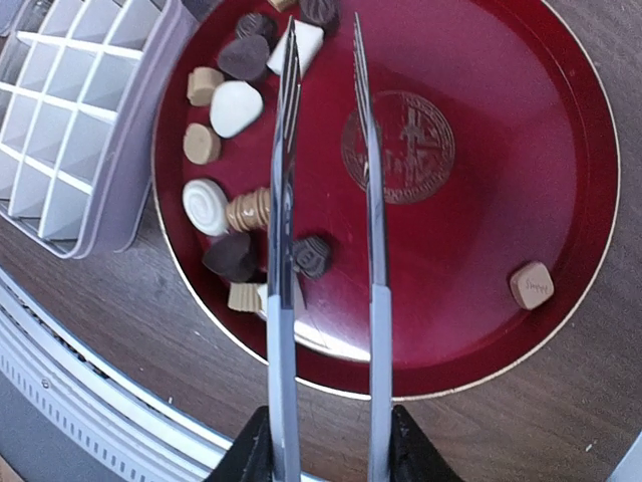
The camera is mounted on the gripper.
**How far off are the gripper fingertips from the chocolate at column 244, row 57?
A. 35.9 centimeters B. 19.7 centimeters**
B

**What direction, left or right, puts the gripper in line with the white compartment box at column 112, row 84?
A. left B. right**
A

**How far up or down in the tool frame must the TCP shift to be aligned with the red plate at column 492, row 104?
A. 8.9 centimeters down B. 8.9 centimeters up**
B

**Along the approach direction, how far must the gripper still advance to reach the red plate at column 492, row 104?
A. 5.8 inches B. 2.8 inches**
A

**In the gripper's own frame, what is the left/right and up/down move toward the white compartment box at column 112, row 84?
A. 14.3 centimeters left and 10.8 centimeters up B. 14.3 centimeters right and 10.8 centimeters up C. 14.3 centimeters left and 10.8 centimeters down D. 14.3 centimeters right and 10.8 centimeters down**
A

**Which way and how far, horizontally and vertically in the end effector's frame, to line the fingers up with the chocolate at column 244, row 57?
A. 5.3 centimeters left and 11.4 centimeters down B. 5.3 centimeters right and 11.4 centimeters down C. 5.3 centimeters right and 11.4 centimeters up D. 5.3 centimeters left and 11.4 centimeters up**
D

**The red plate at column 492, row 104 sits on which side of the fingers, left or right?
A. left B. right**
B

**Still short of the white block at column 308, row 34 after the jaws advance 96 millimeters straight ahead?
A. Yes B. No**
A

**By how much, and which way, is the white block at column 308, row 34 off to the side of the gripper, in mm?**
13 millimeters left

